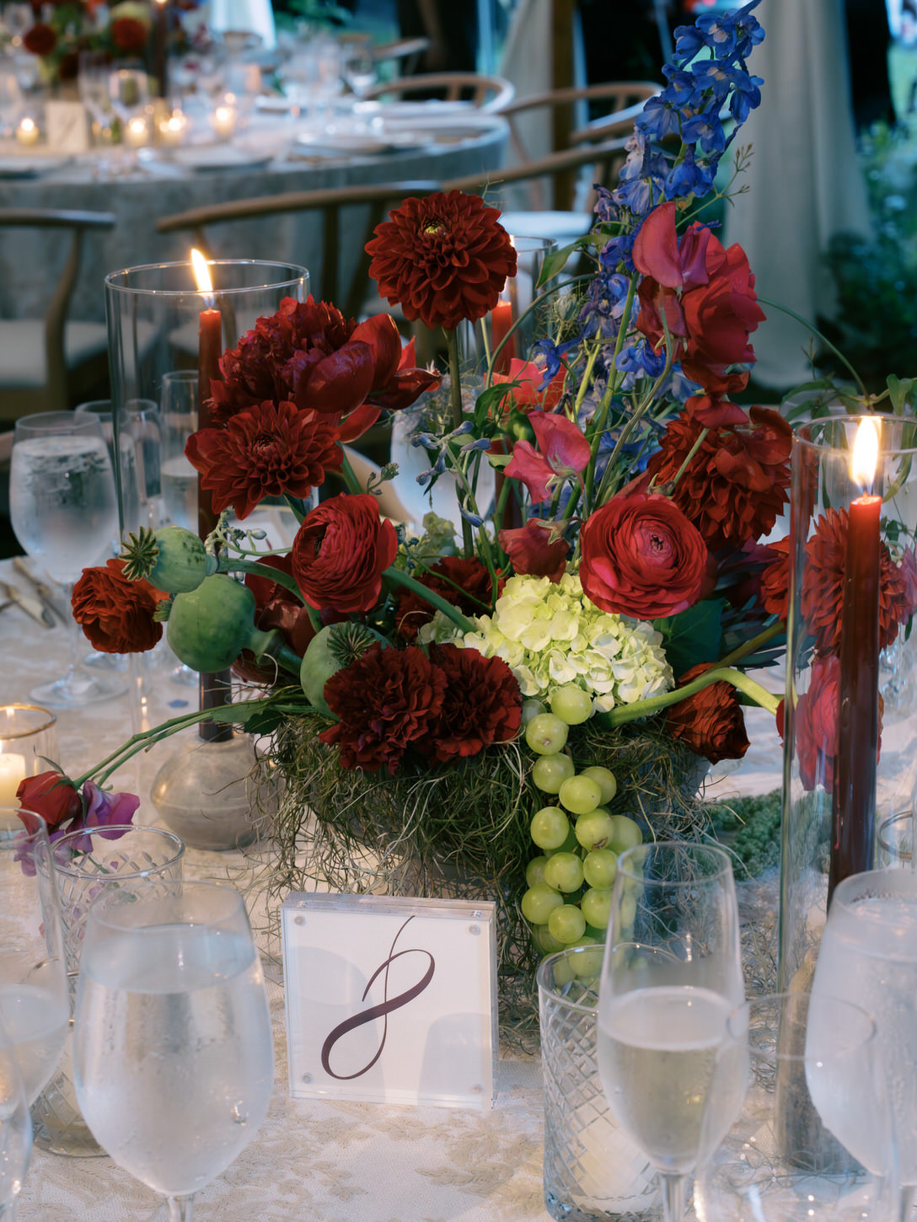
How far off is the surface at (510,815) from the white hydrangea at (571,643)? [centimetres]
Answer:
Approx. 8.8 cm.
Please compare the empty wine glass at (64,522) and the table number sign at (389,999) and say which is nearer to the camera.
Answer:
The table number sign.
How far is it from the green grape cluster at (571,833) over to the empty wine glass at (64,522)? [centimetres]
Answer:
Approx. 55.7 cm.
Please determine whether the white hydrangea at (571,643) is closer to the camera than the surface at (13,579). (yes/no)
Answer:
Yes.
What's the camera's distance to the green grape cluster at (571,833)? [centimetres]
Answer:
Approx. 99.4 cm.
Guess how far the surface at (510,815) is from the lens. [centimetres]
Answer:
Approx. 98.9 cm.
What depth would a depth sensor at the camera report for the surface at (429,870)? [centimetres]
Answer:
Approx. 102.7 cm.
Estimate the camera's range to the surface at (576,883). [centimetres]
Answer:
Approx. 98.4 cm.
